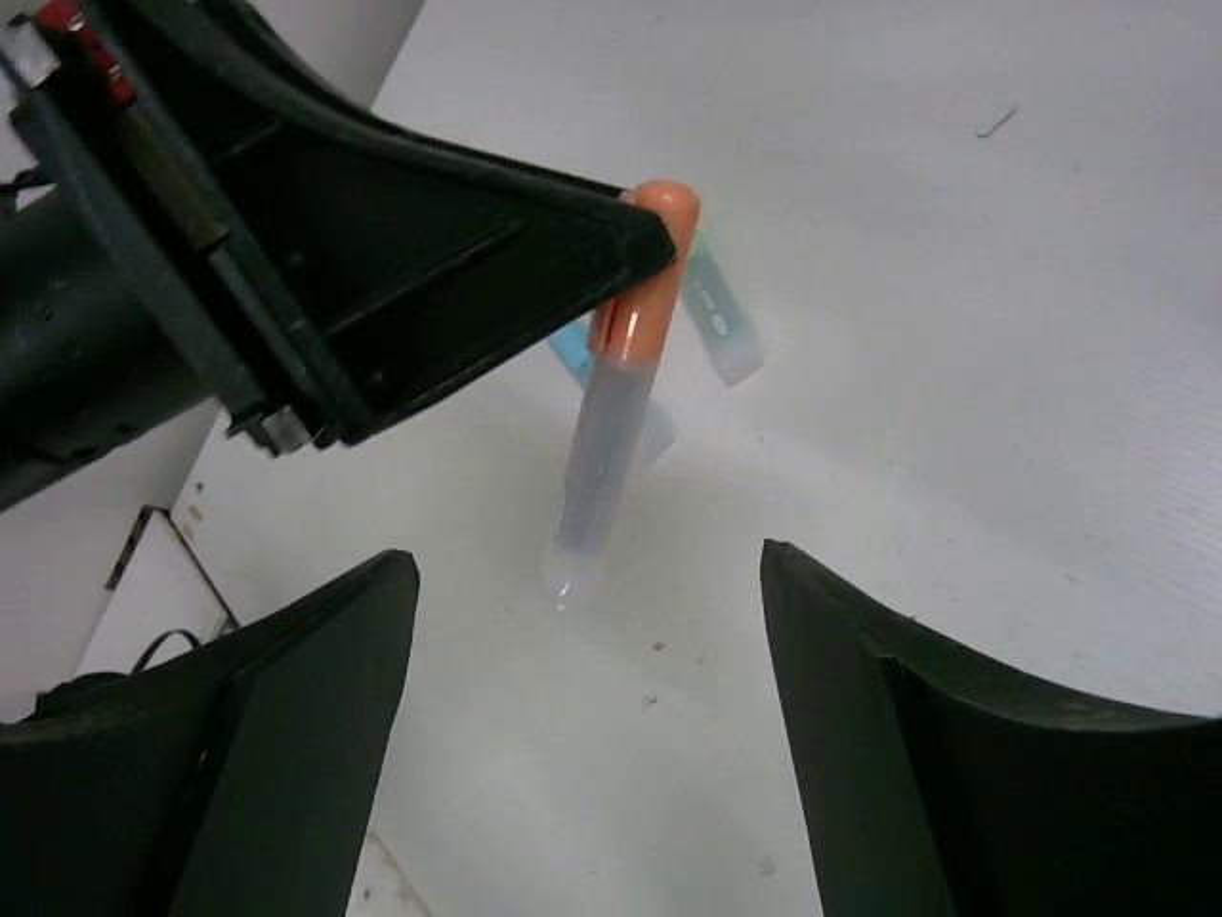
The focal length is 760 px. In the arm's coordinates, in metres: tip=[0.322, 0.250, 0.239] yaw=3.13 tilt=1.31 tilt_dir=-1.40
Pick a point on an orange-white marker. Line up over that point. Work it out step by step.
Orange-white marker: pixel (631, 325)
Where the gripper would land: (895, 664)
Gap right in the picture ≈ 0.001 m
Gap up in the picture ≈ 0.061 m
Picture right, in the arm's axes = (cos(yaw), sin(yaw)) = (cos(3.13), sin(3.13)) = (-1.000, 0.012)
Picture up, in the arm's axes = (-sin(yaw), cos(yaw)) = (-0.012, -1.000)
Move = gap right · picture right + gap up · picture up = 0.001 · (-1.000, 0.012) + 0.061 · (-0.012, -1.000) = (-0.002, -0.061) m
Goal = tip + move = (0.322, 0.250) + (-0.002, -0.061) = (0.320, 0.189) m
Length of the move = √((-0.002)² + (-0.061)²) = 0.061 m
Lined up before the move (within 0.02 m)? 0.061 ≥ 0.02, so no
